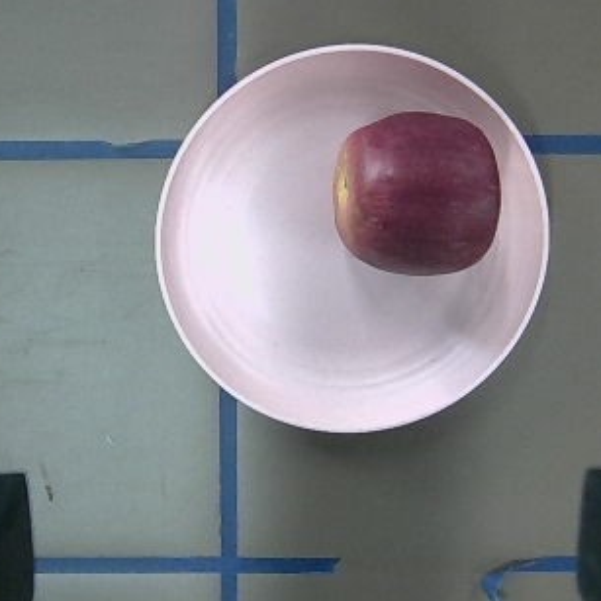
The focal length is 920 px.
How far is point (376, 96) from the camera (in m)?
0.459
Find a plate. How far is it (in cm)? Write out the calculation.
Position in the image: (261, 316)
Endpoints: (155, 239), (549, 239)
Span in the image = 549 − 155 = 394 px
True span ≈ 19.6 cm
Distance from the camera = focal length × true span / span in the image = 920 × 19.6 / 394 = 45.8 cm
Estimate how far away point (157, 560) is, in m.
0.524
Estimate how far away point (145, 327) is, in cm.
49.6
